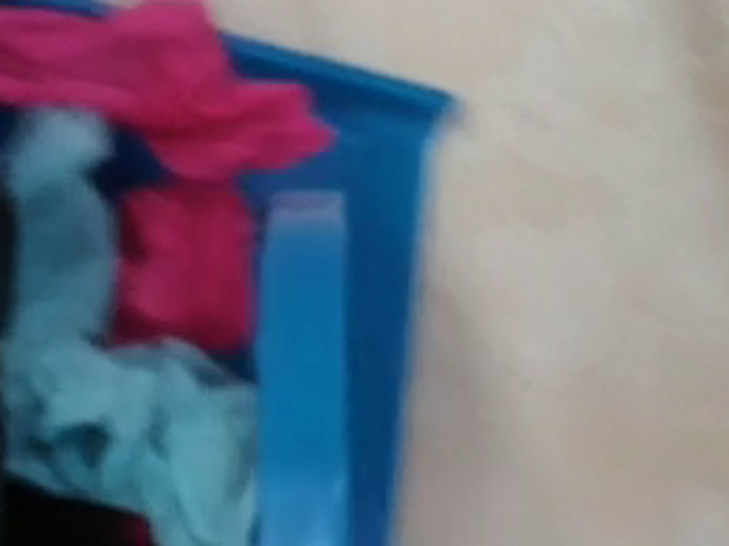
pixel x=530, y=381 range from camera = 0.24 metres.
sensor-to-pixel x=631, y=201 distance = 0.25 metres.
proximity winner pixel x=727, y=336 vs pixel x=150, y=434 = Pixel x=150, y=434.
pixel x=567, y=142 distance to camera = 0.25 metres.
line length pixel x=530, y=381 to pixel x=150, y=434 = 0.09 metres.
